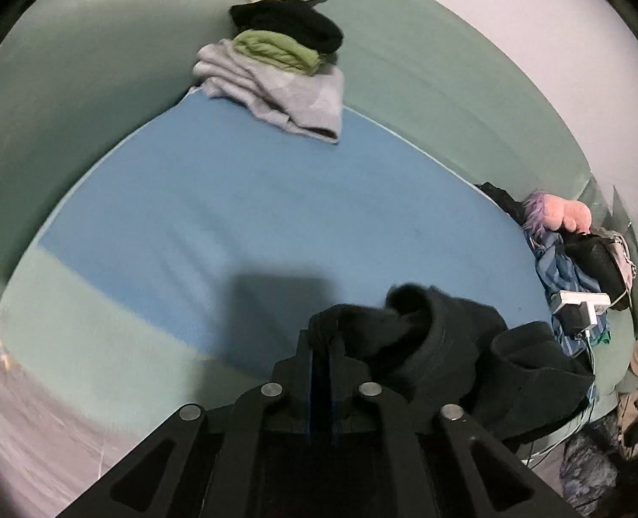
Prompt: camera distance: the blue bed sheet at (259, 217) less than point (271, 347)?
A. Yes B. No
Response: B. No

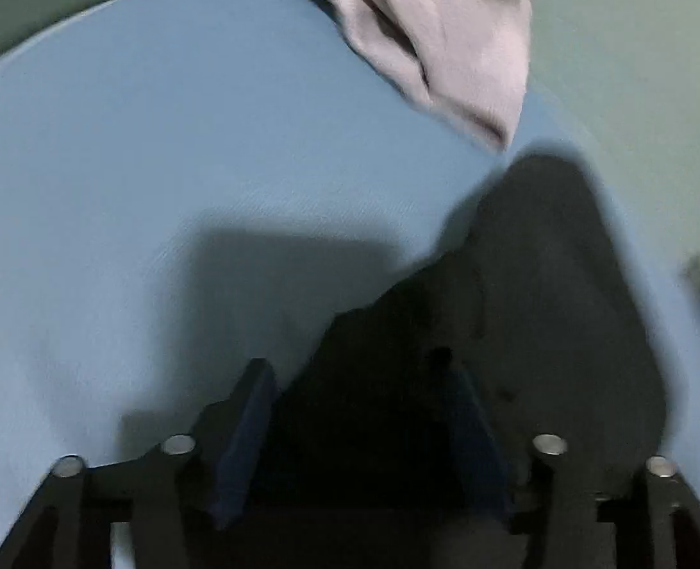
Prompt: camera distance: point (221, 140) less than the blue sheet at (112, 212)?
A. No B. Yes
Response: A. No

